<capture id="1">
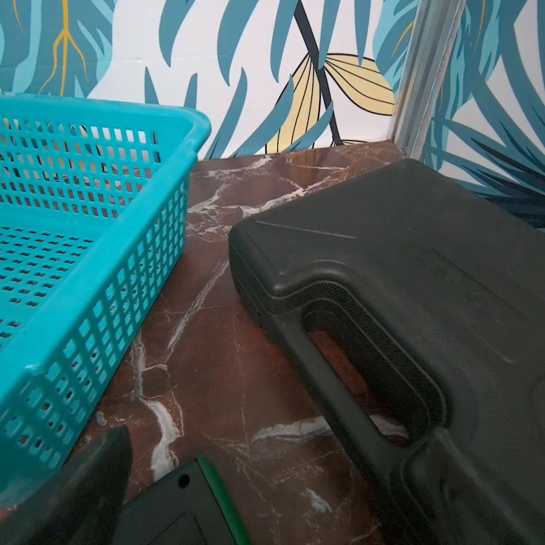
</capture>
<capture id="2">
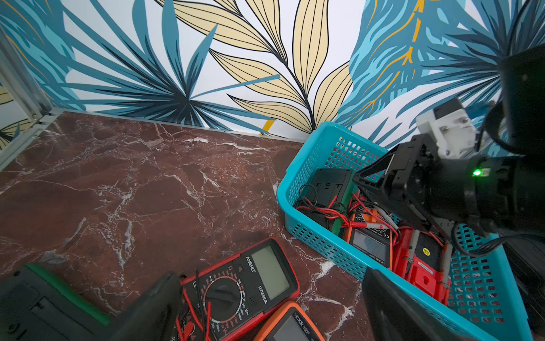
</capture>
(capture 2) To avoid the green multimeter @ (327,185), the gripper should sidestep left.
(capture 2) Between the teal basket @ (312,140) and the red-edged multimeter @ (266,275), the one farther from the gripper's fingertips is the teal basket.
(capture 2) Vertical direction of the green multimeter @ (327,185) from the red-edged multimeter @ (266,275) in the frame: up
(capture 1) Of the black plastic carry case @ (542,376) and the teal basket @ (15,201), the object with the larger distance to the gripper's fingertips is the teal basket.
